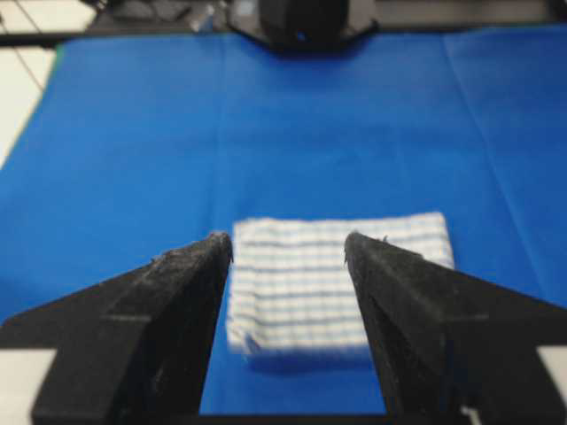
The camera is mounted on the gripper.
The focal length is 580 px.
Query: How far does the camera sit from point (432, 86)?
[A] 68.3 centimetres [B] 31.4 centimetres [C] 46.4 centimetres
Result: [A]
Query: Find the depth of the towel seen at (301, 283).
[A] 46.7 centimetres [B] 30.0 centimetres [C] 19.3 centimetres [D] 72.7 centimetres
Result: [A]
Query: From where this photo was taken, how far away is point (263, 286)?
[A] 16.9 centimetres [B] 76.9 centimetres [C] 46.4 centimetres [D] 28.0 centimetres
Result: [C]
